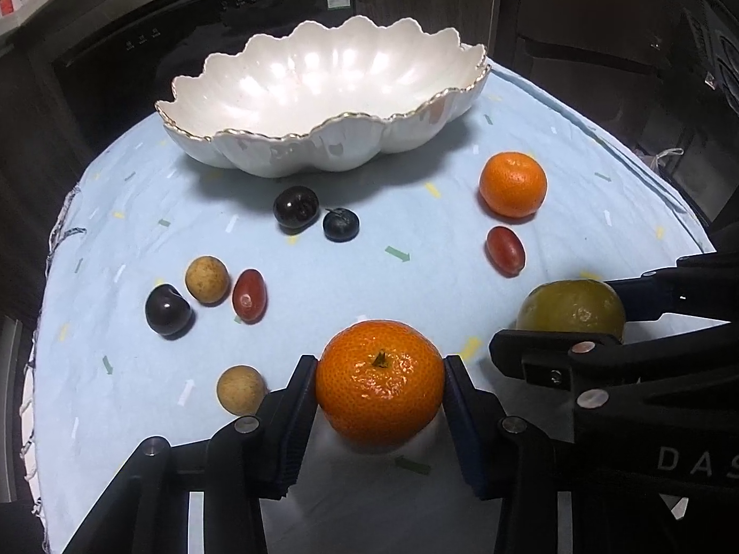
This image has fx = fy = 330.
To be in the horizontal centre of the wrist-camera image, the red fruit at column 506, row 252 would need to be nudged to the left.
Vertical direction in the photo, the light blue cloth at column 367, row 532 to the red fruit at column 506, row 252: up.
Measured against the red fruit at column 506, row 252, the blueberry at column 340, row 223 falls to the left in the image.
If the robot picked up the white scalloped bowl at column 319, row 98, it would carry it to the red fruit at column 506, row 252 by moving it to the right in the frame.
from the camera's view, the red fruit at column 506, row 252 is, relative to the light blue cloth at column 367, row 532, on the right.
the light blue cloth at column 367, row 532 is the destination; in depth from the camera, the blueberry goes closer
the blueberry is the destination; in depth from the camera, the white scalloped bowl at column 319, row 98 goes closer
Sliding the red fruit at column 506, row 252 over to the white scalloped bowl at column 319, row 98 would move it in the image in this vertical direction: up.
